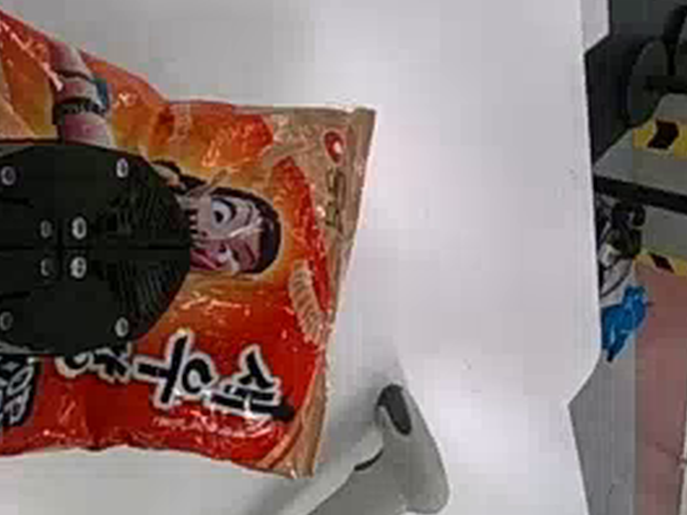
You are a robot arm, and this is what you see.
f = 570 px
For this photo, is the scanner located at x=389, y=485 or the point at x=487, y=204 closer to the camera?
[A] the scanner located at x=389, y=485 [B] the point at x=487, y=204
[A] the scanner located at x=389, y=485

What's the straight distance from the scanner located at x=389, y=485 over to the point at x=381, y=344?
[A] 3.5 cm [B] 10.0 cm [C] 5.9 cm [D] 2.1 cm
[B] 10.0 cm

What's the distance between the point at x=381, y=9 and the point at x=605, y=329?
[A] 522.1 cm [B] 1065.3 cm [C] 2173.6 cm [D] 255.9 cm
[D] 255.9 cm

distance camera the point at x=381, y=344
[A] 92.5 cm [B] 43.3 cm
[B] 43.3 cm

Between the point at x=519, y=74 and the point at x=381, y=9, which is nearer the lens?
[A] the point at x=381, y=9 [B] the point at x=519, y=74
[A] the point at x=381, y=9

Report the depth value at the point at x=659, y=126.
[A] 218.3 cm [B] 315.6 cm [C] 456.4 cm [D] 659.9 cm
[A] 218.3 cm

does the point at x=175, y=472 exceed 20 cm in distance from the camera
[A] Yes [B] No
[A] Yes

